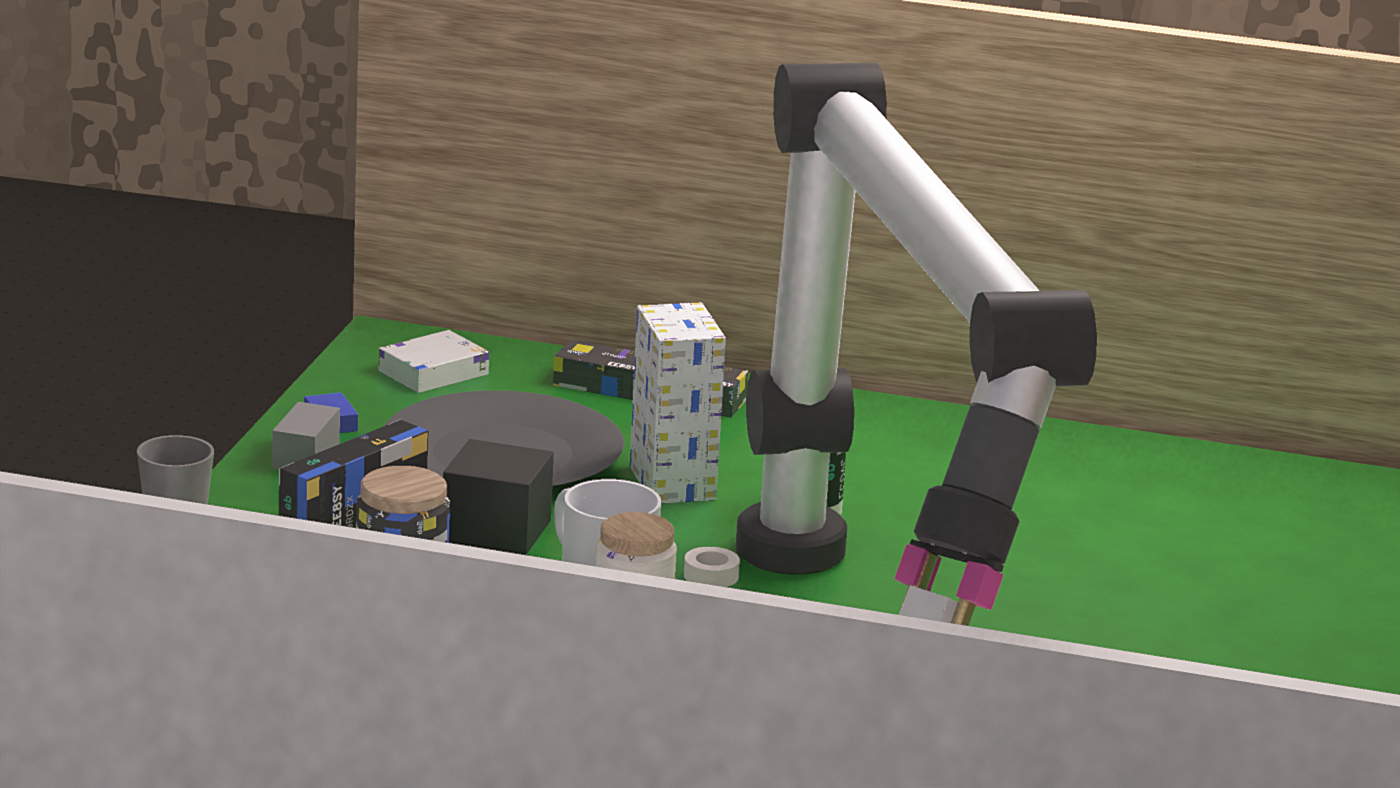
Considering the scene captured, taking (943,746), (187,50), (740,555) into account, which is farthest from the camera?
(187,50)

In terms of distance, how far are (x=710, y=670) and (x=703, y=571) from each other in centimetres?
52.4

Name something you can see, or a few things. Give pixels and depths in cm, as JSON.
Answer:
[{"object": "box", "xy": [433, 361], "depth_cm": 426.1}, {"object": "block", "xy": [305, 433], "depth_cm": 403.5}]

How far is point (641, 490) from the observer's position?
150.83 inches

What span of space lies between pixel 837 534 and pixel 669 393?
22.8 centimetres

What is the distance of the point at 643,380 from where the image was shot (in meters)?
4.025

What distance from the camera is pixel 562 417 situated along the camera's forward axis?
4.180 m

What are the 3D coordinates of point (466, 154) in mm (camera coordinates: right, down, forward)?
(-254, -260, 4359)

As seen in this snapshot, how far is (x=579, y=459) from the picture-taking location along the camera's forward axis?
409.6 cm

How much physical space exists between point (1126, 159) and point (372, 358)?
83.9 cm

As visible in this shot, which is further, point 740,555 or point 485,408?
point 485,408

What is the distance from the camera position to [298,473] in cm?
384.5

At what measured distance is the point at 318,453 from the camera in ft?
12.763

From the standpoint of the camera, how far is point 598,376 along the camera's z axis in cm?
426.5

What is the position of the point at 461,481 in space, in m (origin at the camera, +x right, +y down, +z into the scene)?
(-0.231, 0.085, 3.883)

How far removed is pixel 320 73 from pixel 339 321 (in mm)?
542

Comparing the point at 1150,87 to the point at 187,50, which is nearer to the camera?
the point at 1150,87

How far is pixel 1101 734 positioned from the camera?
128.15 inches
